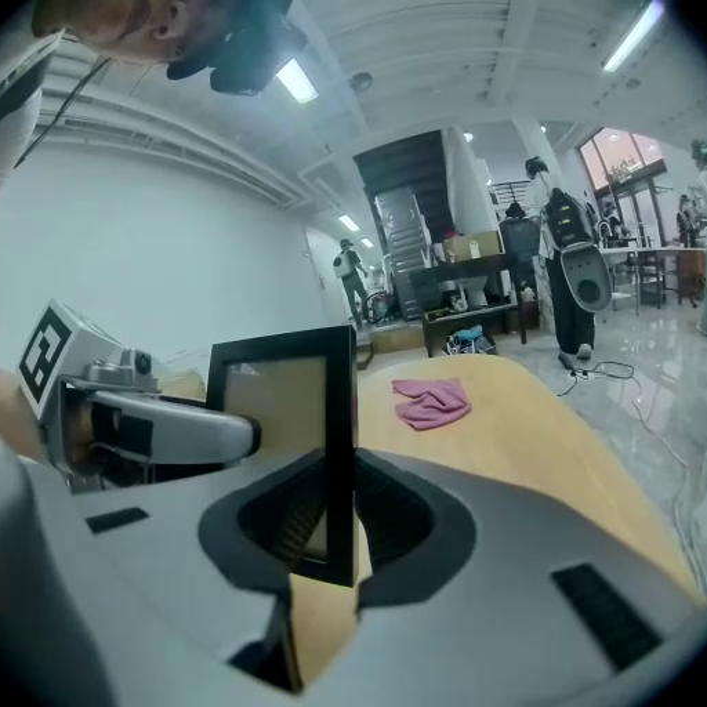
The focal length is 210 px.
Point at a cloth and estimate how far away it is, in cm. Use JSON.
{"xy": [432, 403], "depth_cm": 40.5}
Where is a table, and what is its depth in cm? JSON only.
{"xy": [519, 414], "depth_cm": 30.1}
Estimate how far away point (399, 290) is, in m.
2.482
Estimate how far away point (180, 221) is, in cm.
139.8
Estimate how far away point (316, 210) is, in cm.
351.6
